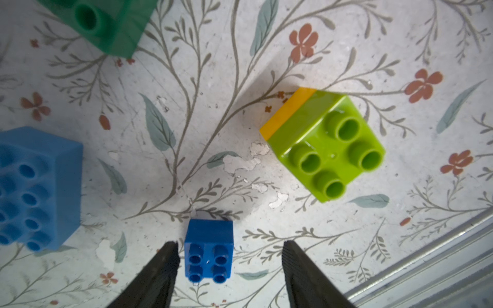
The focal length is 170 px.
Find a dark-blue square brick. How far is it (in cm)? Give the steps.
Pixel: (209, 251)
Endpoints: (184, 251), (233, 251)
Apparent size = 233 - 184 = 49 px
Real size ≈ 3.0 cm
Distance from the camera = focal length * real size / apparent size = 170 * 3.0 / 49 = 10.4 cm
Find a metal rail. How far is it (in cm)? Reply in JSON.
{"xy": [427, 267], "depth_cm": 13.9}
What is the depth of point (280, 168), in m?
0.10
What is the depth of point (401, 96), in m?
0.09
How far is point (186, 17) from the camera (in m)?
0.08
